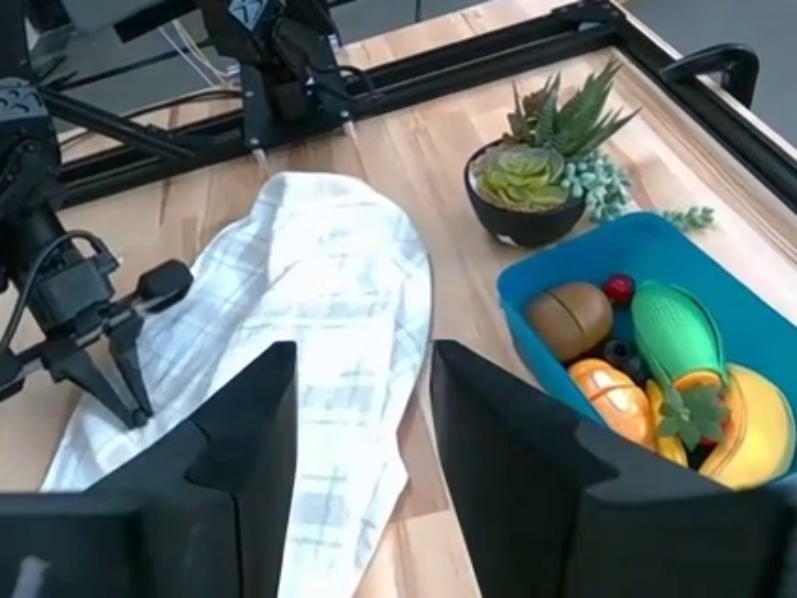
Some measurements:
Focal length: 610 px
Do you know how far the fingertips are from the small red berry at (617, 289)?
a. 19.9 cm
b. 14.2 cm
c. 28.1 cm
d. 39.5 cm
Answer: d
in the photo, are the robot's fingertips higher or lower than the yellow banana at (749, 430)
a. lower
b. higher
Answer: b
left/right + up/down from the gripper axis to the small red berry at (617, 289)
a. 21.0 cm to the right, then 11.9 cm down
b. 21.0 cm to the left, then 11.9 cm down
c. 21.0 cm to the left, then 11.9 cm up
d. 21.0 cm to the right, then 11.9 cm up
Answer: a
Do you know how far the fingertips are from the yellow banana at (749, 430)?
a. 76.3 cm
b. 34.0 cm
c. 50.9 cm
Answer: b
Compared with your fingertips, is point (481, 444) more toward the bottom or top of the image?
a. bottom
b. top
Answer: a
